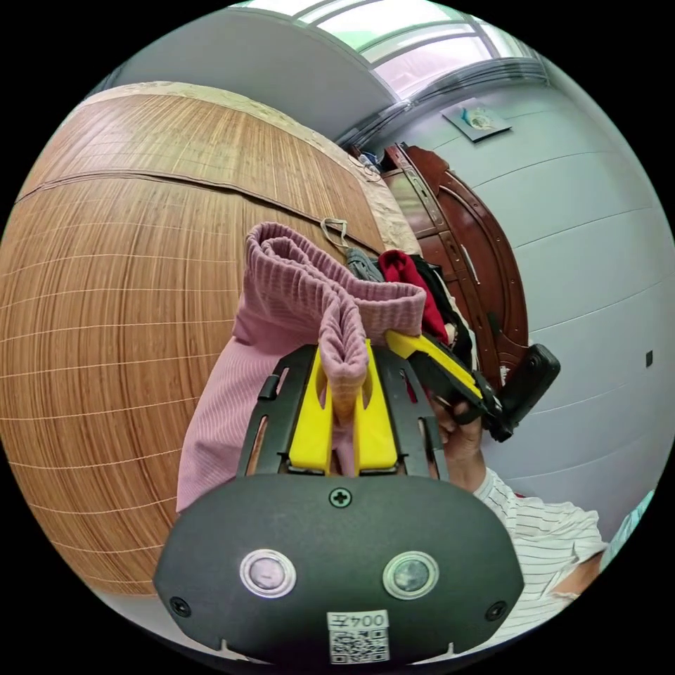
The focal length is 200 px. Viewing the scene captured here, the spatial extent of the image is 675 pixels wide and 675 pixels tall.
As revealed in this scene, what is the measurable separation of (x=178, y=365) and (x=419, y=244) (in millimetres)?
1847

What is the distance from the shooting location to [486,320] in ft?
4.550

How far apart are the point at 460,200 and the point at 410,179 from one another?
54.1 cm

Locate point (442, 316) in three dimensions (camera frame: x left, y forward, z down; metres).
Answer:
(-0.481, 0.844, -0.125)

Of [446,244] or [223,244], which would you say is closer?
[223,244]

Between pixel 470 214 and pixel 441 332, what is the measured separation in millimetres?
1607

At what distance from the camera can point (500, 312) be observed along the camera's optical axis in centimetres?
138.8

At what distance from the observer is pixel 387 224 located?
137.1 centimetres

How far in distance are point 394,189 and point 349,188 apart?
0.899 m

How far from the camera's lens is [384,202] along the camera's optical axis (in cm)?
146.6

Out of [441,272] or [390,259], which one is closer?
[390,259]

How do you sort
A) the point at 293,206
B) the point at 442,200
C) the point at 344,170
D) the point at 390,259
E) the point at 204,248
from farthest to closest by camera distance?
the point at 442,200, the point at 344,170, the point at 390,259, the point at 293,206, the point at 204,248

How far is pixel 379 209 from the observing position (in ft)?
4.529

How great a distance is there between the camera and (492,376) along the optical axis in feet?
4.605

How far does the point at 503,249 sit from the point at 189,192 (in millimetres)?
2147

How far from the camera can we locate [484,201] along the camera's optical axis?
4.377ft

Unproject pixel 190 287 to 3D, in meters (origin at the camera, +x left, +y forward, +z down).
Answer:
(0.329, 0.353, -0.123)

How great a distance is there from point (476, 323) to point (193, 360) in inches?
71.60

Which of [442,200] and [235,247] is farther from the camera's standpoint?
[442,200]

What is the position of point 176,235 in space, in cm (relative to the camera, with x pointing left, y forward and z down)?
(39.0, 33.3, -25.7)

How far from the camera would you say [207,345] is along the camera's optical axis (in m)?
0.361

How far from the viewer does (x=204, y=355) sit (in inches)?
13.92

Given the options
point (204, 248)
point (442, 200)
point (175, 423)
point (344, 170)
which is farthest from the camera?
point (442, 200)
